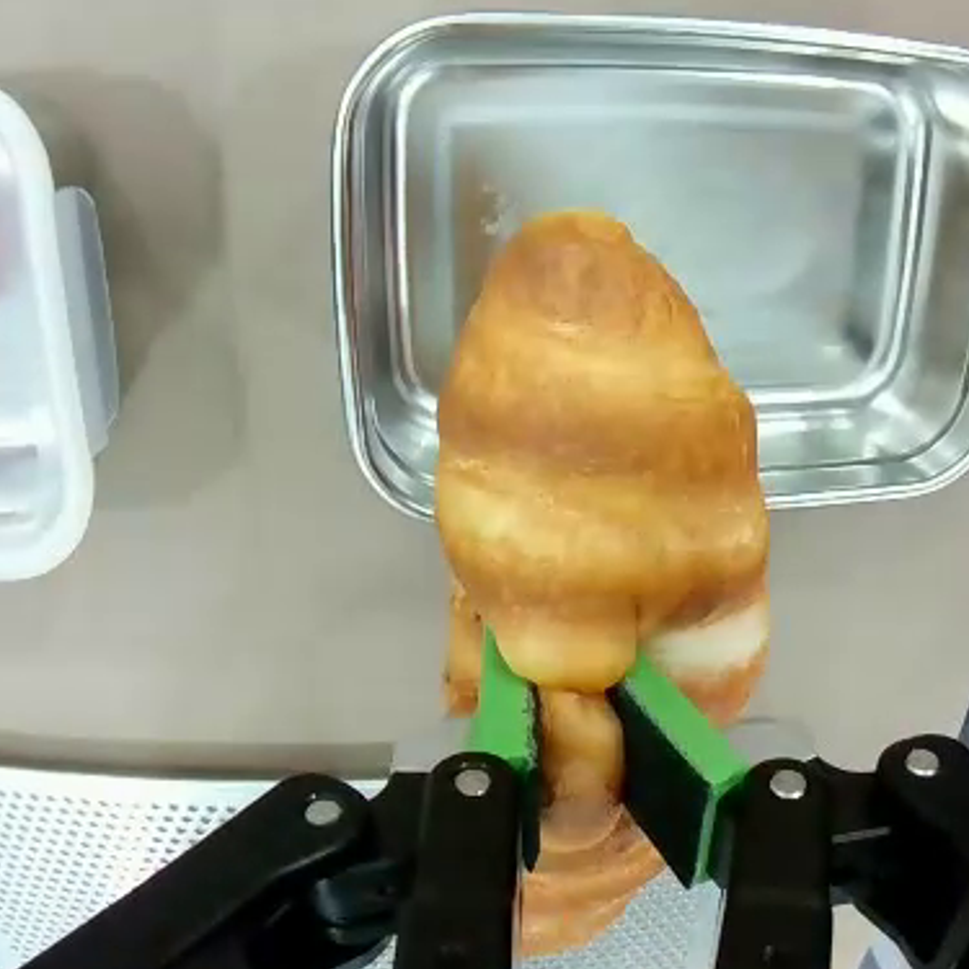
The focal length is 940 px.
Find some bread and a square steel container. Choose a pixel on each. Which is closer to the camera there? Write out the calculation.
Bread: at (600, 502), depth ≈ 12.2 cm
Square steel container: at (835, 187), depth ≈ 27.7 cm
Depths: 12.2 < 27.7
Answer: bread
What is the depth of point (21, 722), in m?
0.309
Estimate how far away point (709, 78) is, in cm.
25.6
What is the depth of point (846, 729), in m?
0.370
